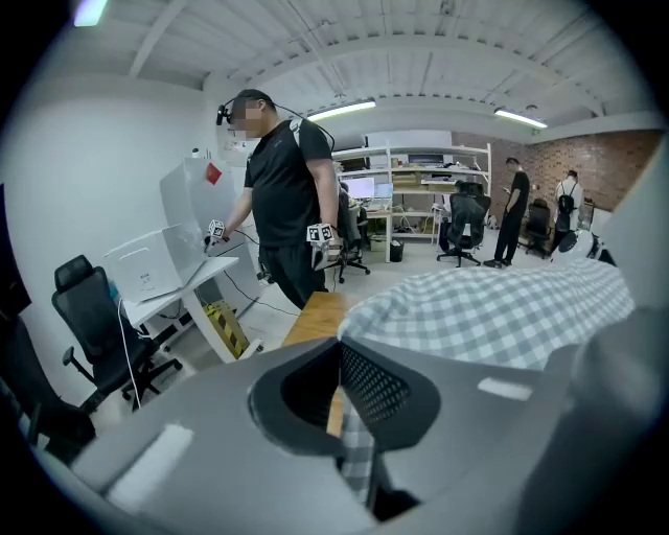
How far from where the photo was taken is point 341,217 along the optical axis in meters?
1.63

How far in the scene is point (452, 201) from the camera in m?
1.63

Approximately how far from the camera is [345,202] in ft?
5.09

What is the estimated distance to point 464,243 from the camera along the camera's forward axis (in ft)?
5.41

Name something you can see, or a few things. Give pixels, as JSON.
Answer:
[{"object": "checked cloth", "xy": [358, 456]}]

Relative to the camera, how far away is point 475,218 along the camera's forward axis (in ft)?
4.97
